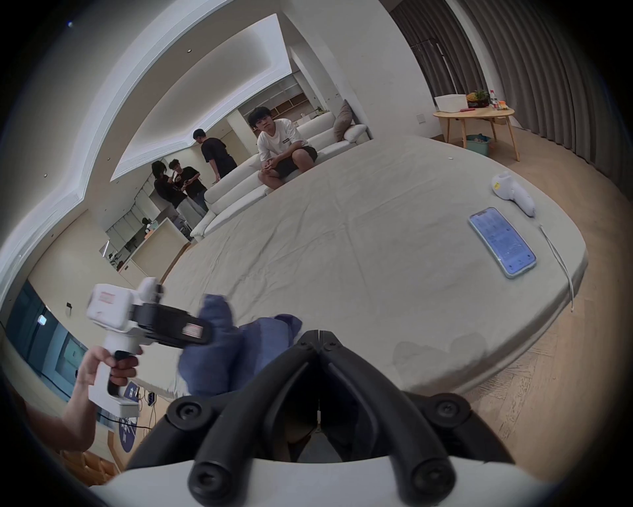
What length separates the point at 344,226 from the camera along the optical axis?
47.1 centimetres

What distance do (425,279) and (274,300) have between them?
0.310 metres

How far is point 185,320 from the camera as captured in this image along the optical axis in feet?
0.632

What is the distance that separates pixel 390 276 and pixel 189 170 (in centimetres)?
402.6

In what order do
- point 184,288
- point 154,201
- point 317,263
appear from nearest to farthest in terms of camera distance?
1. point 317,263
2. point 184,288
3. point 154,201

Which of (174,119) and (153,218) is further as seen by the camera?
(153,218)

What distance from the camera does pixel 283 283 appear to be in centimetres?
43.3

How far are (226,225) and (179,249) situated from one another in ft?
13.467

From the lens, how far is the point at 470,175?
350 mm

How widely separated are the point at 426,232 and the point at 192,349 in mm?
432

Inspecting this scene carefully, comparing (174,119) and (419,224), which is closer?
(419,224)

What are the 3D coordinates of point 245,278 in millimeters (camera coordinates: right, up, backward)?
(-212, -74, -535)

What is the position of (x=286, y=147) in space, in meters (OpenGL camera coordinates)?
(-0.307, 1.080, -1.708)

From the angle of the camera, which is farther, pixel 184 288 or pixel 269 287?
pixel 184 288

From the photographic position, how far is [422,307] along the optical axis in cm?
24.1

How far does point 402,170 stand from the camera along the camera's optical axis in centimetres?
52.3

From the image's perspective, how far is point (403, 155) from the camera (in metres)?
0.602

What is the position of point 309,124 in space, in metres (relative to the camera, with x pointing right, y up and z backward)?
(-0.093, 1.708, -2.120)

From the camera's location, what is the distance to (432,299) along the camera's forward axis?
0.239 meters

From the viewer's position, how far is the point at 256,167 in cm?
226.4

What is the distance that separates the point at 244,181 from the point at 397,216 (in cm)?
261.4

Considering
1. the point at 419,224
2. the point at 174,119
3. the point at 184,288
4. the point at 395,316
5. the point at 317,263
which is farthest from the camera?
the point at 174,119

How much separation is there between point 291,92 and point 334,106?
8.309 feet
